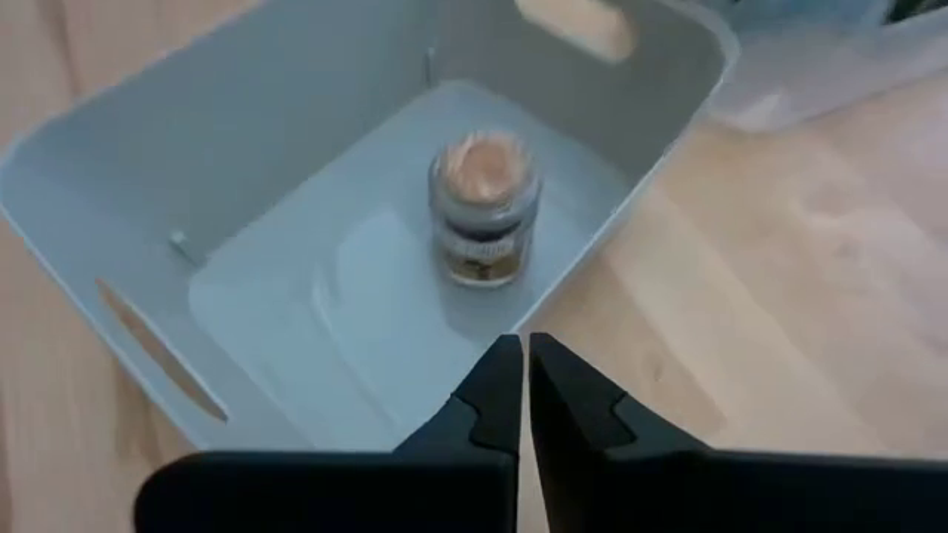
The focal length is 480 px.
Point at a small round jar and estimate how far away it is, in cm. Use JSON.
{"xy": [485, 187], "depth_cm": 15.2}
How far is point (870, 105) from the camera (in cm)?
26.0
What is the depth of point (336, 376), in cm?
18.4
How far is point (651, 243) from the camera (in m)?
0.216
